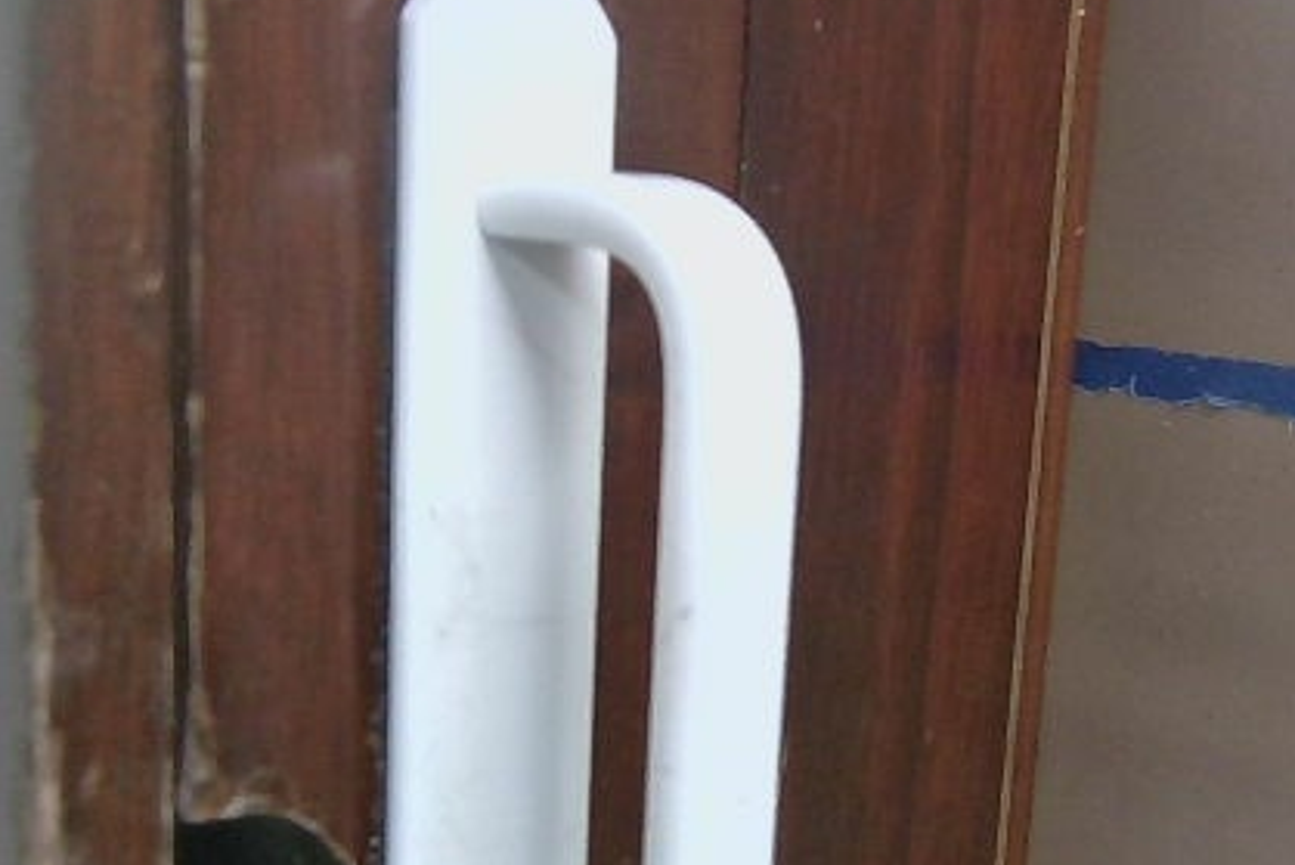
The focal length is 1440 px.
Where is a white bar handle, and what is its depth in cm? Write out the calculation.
Position in the image: (518, 206)
Opposite edges: (395, 566), (788, 574)
Size in pixels = √((788 - 395)² + (574 - 566)²) = 393 px
Physical size ≈ 3.9 cm
Distance from the camera = focal length · physical size / size in pixels = 1440 · 3.9 / 393 = 14.3 cm
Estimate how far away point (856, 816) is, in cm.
23.9
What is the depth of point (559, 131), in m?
0.148
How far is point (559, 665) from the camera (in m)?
0.160
